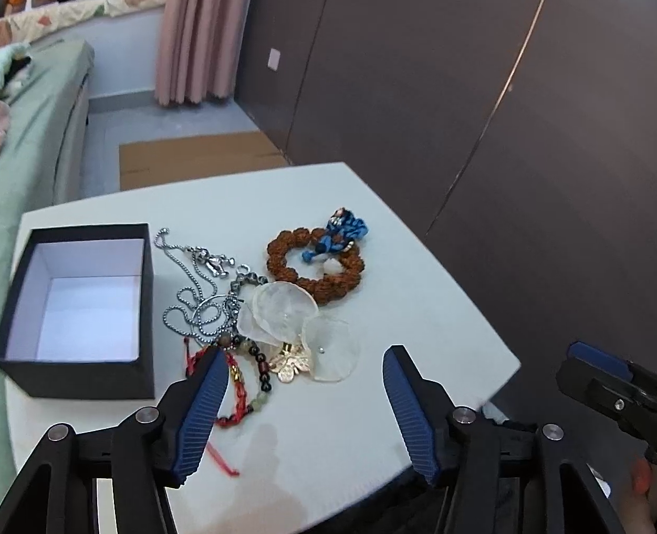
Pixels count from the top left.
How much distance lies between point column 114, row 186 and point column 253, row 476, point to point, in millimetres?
1107 mm.
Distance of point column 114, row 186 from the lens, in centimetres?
92.3 cm.
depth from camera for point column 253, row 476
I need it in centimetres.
16.9 cm.
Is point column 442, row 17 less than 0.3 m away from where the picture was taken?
Nope.
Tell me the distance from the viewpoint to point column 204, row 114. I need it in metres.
1.440 m.
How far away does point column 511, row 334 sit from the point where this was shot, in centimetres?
64.1 cm.
